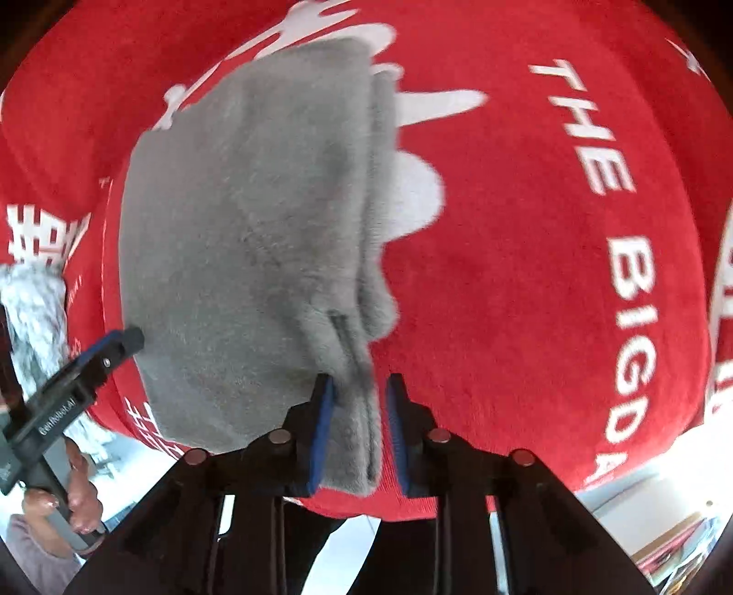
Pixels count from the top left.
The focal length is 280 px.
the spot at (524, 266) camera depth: 4 in.
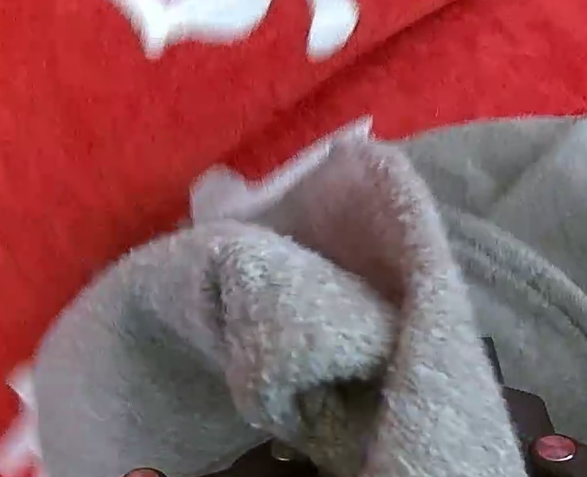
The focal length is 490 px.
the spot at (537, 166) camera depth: 6 in.
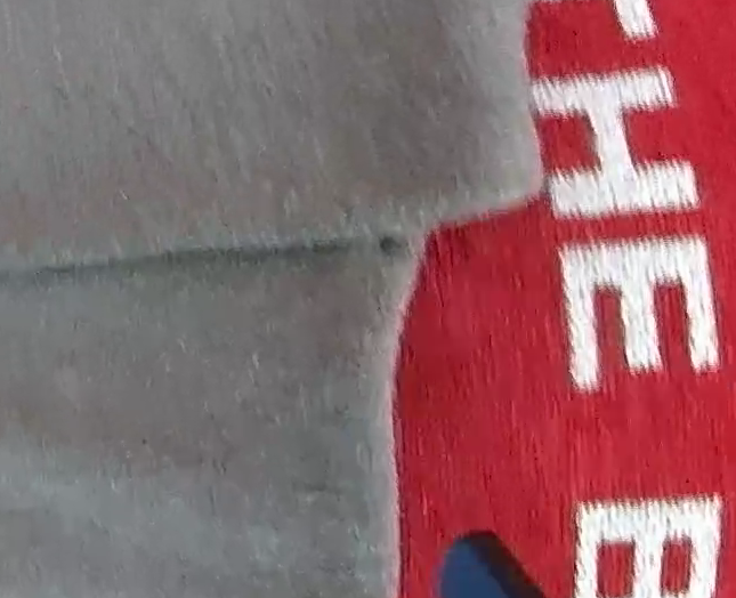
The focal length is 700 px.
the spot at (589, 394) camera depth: 6 in.
